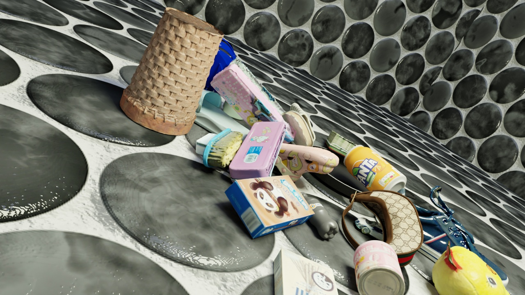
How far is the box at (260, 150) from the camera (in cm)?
74.8
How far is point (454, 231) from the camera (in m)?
0.751
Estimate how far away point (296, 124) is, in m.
0.972
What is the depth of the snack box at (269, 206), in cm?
61.6
